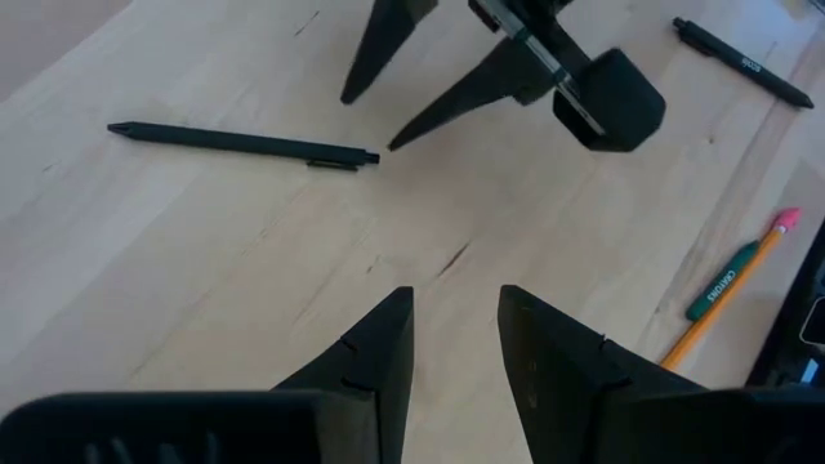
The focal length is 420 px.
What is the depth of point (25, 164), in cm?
21.2
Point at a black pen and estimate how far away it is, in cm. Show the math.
Position in the image: (325, 155)
Opposite edges: (108, 128), (377, 162)
Apparent span = √((377 - 108)² + (162 - 128)²) = 271 px
Actual span ≈ 14.5 cm
Distance from the camera = focal length × actual span / apparent span = 420 × 14.5 / 271 = 22.5 cm
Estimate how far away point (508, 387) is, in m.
0.258
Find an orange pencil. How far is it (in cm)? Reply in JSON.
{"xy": [789, 217], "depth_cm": 32.8}
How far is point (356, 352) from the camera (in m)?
0.069
